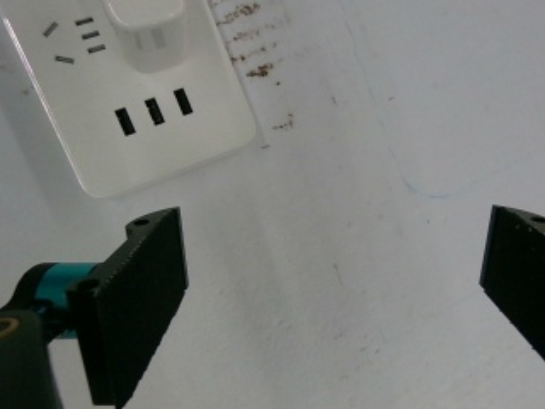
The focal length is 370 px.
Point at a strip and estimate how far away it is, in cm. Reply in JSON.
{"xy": [116, 94], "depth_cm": 16.8}
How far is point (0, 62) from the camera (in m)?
0.180
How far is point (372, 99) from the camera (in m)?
0.231
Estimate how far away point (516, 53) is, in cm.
25.8
